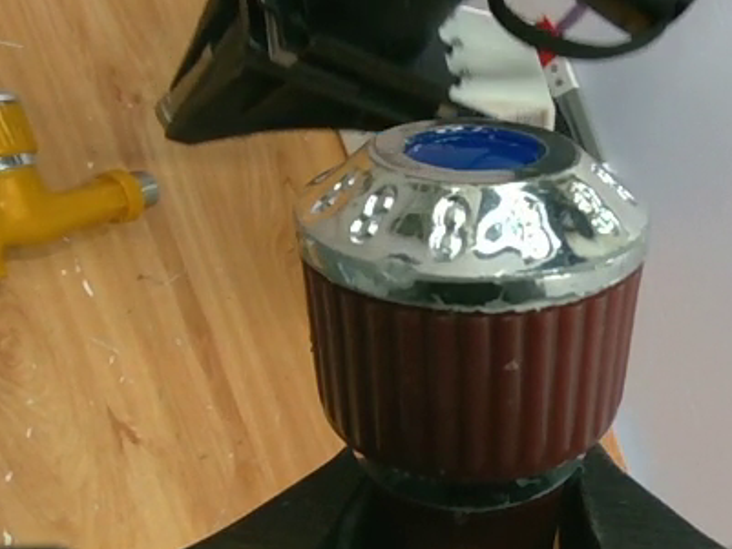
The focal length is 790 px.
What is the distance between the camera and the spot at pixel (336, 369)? 3.3 in.
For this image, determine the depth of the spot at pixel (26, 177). 15.6 in.
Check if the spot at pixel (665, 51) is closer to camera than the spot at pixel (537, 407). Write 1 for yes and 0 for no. 0
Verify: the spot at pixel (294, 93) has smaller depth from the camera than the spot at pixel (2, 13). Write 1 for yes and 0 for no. 1
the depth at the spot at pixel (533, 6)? 25.4 in.
